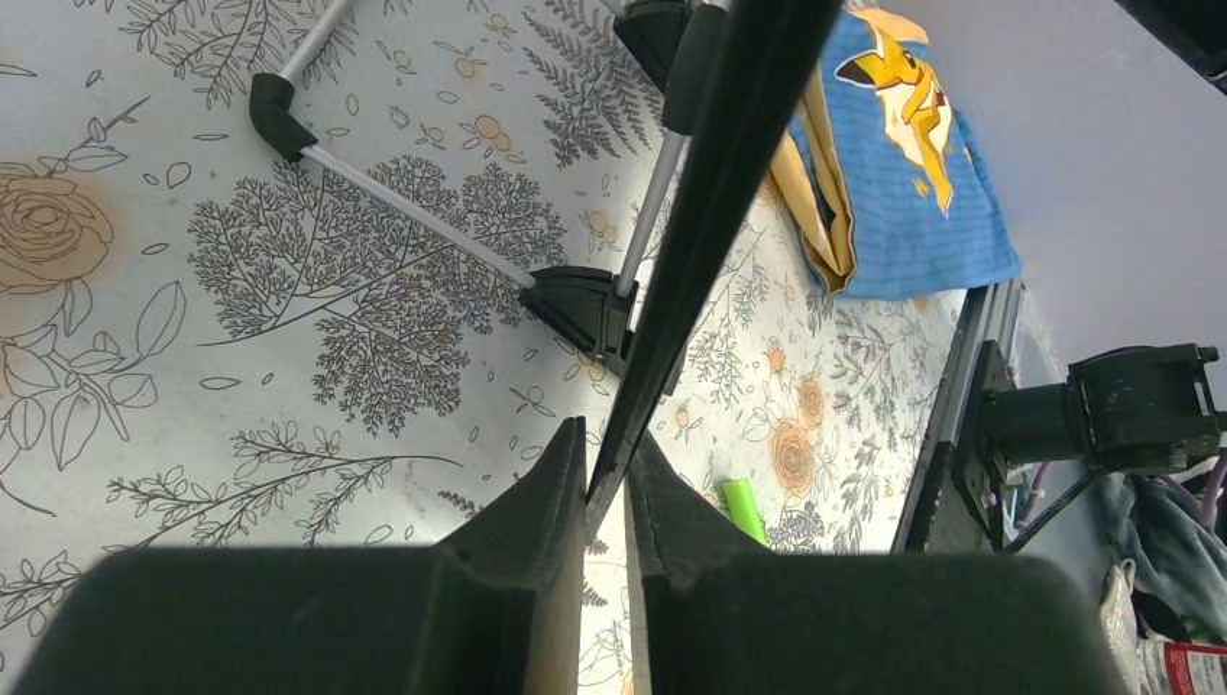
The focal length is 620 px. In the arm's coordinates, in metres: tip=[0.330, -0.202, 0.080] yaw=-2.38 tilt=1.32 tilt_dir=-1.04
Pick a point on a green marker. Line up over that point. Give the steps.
Green marker: at (738, 493)
Where the gripper would land: (459, 472)
Offset right in the picture ≈ 0.138 m
Offset up in the picture ≈ 0.005 m (measured parallel to the ground, though from here the point appears below the landing spot)
Picture right, in the arm's axes = (cos(yaw), sin(yaw)) = (cos(-2.38), sin(-2.38)) = (-0.724, -0.690)
Picture up, in the arm's axes = (-sin(yaw), cos(yaw)) = (0.690, -0.724)
Move = offset right × picture right + offset up × picture up = 0.138 × (-0.724, -0.690) + 0.005 × (0.690, -0.724) = (-0.096, -0.099) m
Target = tip + move = (0.330, -0.202) + (-0.096, -0.099) = (0.234, -0.301) m
Length of the move = √((-0.096)² + (-0.099)²) = 0.138 m
Lined up already (within 0.02 m)? 0.138 ≥ 0.02, so no
